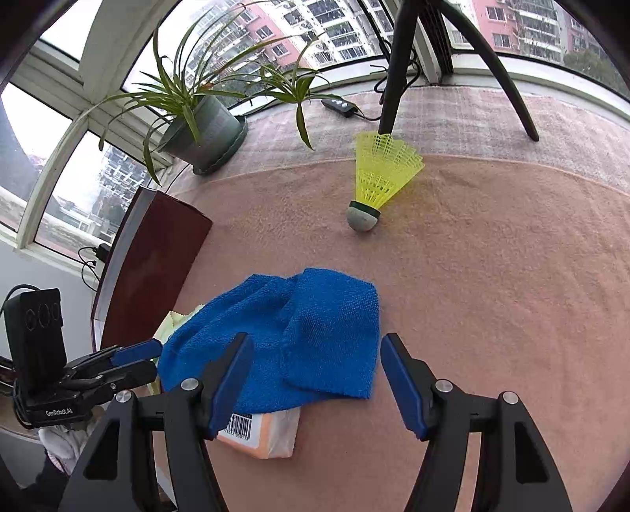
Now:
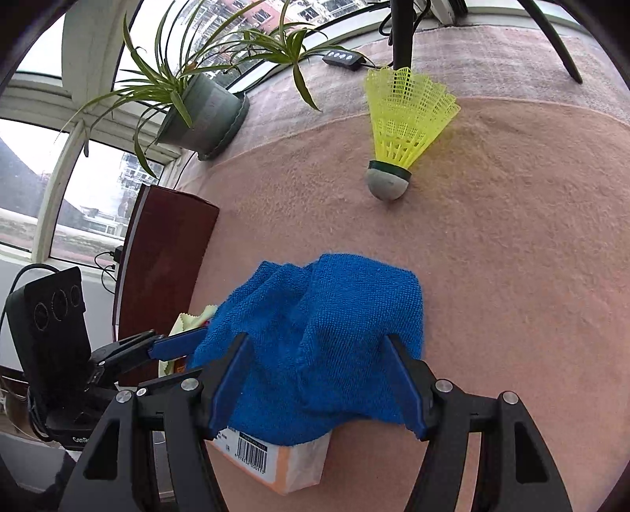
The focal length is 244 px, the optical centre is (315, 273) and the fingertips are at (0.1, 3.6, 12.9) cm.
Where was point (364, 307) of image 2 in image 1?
[336, 308]
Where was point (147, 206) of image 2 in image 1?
[150, 209]
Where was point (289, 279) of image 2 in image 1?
[277, 288]
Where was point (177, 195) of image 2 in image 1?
[178, 203]
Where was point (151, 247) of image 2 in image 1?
[145, 249]
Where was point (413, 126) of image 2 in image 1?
[386, 177]
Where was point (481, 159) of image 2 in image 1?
[435, 205]
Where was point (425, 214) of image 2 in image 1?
[388, 243]
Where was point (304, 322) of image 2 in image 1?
[288, 318]
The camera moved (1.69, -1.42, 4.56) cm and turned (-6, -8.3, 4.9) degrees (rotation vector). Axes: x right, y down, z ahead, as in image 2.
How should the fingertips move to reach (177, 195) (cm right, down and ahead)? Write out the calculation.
Match in image 1: (178, 203)
Lens distortion: significant, but it mostly cancels in the depth
Corrected for the turn = (178, 203) rotated by (6, 8.3, -4.9) degrees = (212, 191)
Parallax in x = 212 − 177 = 35 px
Pixels from centre = 212 − 315 = -103 px
Depth = (focal length × move right − pixels from centre × move ahead) ÷ parallax = (244 × 1.69 − (-103) × 4.56) ÷ 35 = (412.36 − (-469.68)) ÷ 35 = 882.04 ÷ 35 = 25.2 cm
Right of the camera ≈ -16.9 cm
Down from the camera ≈ -9.6 cm
From the fingertips = (right, down, depth) − fingertips = (-16.9, -9.6, 25.2) − (0.1, 3.6, 12.9) = (-17.0, -13.2, 12.3) cm
Between the fingers? no
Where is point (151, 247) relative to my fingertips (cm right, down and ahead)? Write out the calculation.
Match in image 1: (145, 249)
Lens distortion: significant, but it mostly cancels in the depth
Corrected for the turn = (145, 249) rotated by (6, 8.3, -4.9) degrees = (189, 238)
Parallax in x = 189 − 151 = 38 px
Pixels from centre = 189 − 315 = -126 px
Depth = (focal length × move right − pixels from centre × move ahead) ÷ parallax = (244 × 1.69 − (-126) × 4.56) ÷ 38 = (412.36 − (-574.56)) ÷ 38 = 986.92 ÷ 38 = 26.0 cm
Right of the camera ≈ -21.1 cm
Down from the camera ≈ -3.3 cm
From the fingertips = (right, down, depth) − fingertips = (-21.1, -3.3, 26.0) − (0.1, 3.6, 12.9) = (-21.2, -6.9, 13.1) cm
Between the fingers? no
